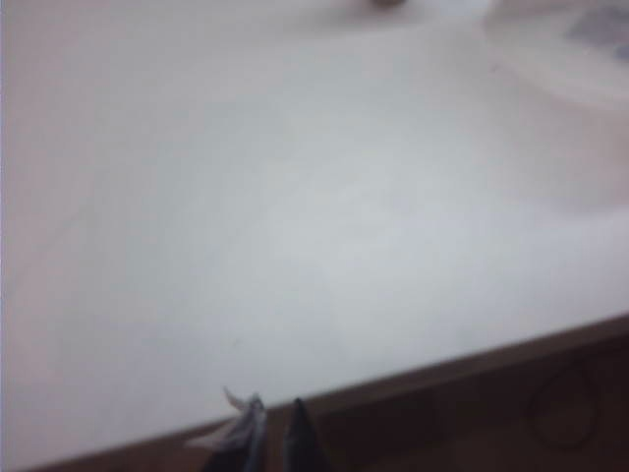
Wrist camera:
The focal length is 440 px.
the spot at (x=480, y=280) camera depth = 16.8 centimetres
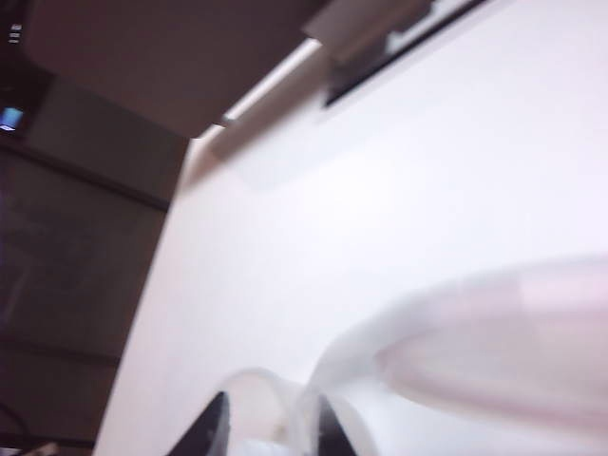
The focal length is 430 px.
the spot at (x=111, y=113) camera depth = 247.3 centimetres
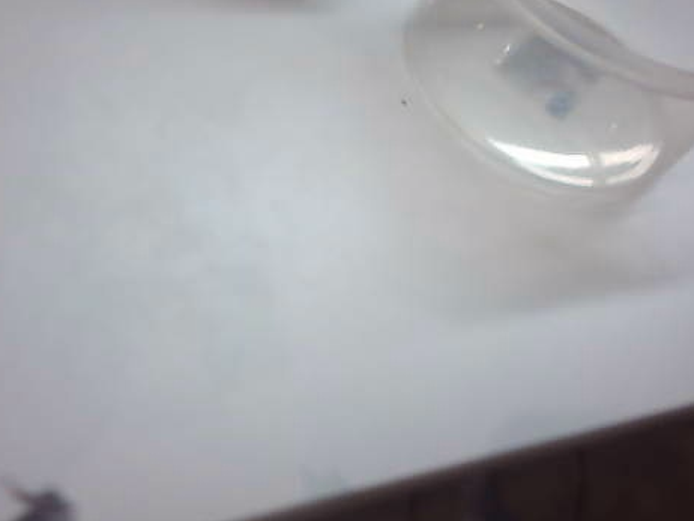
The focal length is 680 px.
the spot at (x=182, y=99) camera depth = 26.4 centimetres
